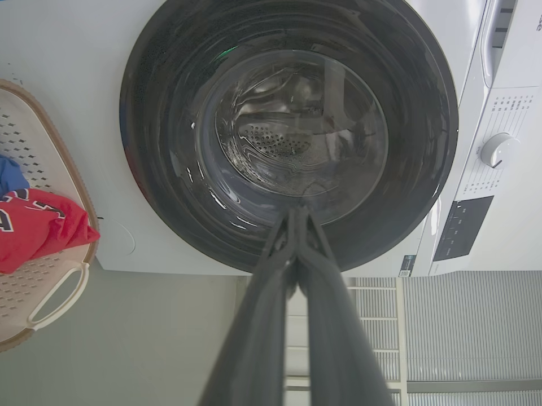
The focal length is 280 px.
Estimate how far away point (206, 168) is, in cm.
48.3
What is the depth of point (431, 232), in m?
0.551
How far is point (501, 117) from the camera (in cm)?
43.3
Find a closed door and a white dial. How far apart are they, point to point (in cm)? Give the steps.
Closed door: pixel (288, 129), depth: about 48.3 cm
White dial: pixel (498, 150), depth: about 44.7 cm
Difference across the image: about 34.9 cm
Depth difference = 48.3 - 44.7 = 3.6 cm
Total distance = sqrt(difference across the image^2 + depth difference^2) = sqrt(34.9^2 + 3.6^2) = 35.1 cm
